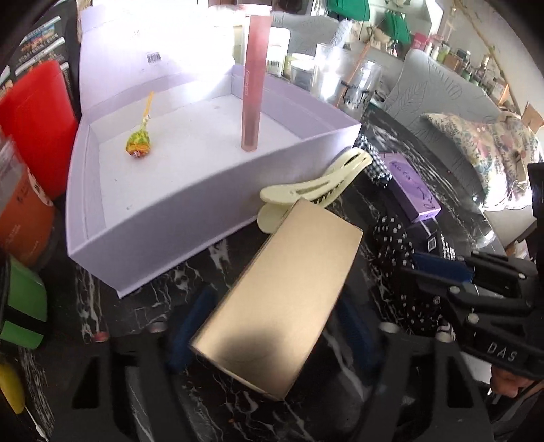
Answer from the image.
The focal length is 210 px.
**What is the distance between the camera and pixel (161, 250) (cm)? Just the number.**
10.9

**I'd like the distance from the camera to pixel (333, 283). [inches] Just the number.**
3.7

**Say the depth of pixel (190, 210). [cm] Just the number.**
10.4

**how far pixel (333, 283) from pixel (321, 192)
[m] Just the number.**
0.079

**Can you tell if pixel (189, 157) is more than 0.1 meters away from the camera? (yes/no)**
Yes.

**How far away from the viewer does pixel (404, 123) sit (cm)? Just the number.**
43.4

